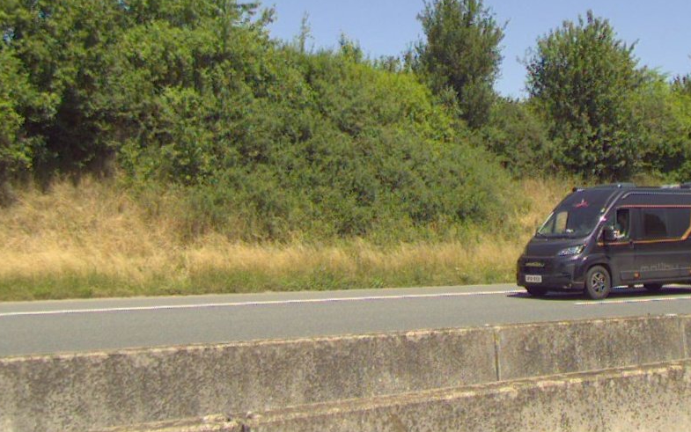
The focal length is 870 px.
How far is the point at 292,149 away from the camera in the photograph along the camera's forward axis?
94.0 feet

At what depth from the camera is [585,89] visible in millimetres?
38608

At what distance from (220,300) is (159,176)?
9.38 meters

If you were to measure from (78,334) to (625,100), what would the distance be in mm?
33147

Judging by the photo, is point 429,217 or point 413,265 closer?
point 413,265

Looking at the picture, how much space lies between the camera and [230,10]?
96.5 ft

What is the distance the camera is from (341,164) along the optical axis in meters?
28.0

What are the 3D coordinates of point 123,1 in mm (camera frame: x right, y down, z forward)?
(-7428, -6923, 29101)

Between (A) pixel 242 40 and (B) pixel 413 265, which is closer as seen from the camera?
(B) pixel 413 265

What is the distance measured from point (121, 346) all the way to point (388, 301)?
7268mm

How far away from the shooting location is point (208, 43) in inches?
1111

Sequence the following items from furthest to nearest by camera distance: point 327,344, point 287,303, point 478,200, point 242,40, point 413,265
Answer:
point 478,200
point 242,40
point 413,265
point 287,303
point 327,344

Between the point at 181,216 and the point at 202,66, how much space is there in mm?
5720

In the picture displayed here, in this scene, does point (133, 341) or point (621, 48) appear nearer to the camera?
point (133, 341)

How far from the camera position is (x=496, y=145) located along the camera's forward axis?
35922 mm

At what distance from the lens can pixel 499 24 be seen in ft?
119

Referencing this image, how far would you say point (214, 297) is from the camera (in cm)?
1793

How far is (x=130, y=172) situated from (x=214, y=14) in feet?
23.1

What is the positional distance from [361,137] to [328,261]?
8092mm

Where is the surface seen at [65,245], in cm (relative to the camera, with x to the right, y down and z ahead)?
(-747, 75, 2332)

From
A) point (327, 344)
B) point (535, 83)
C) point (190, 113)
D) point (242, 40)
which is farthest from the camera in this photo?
point (535, 83)

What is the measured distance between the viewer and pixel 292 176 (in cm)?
2770

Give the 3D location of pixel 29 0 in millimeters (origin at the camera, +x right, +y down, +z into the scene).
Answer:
(-9756, -6408, 26860)
